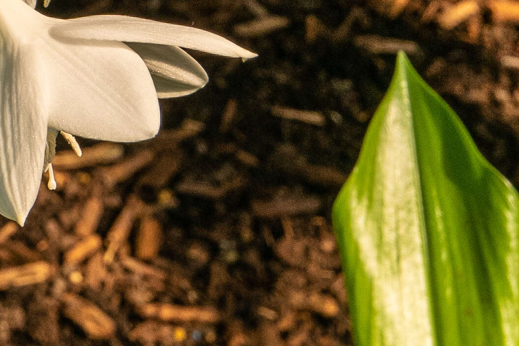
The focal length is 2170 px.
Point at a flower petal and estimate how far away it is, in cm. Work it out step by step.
Pixel: (144, 35)
Opposite edges: (48, 23), (257, 55)
Size in pixels = sqrt((257 - 48)^2 + (55 - 23)^2) = 211 px
True size ≈ 3.9 cm
Depth = focal length * true size / size in pixels = 2170 * 3.9 / 211 = 40.1 cm
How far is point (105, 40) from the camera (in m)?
0.40
